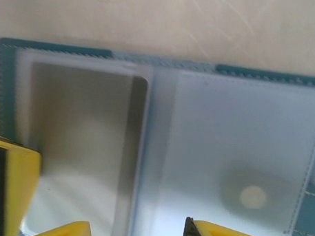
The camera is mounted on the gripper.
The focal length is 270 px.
Side offset from my fingertips to the grey credit card at pixel (82, 160) (mm)? Just the number. Count right as positive.
-27

Seen from my wrist camera, is the grey credit card at pixel (82, 160) above or below my line, and how far (mm)? Just the number. Use signs: + is down.
-3

Still short of the grey credit card at pixel (82, 160) after the jaws advance 80 mm straight ahead? True or false?
false

